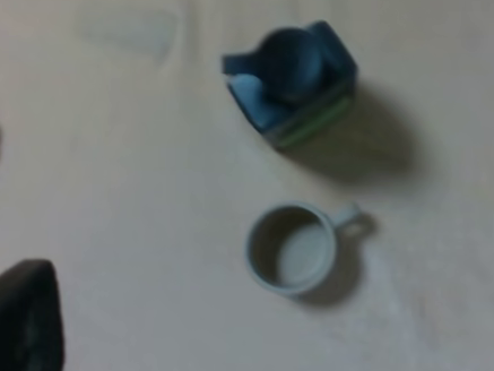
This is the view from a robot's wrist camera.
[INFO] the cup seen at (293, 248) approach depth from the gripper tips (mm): 271
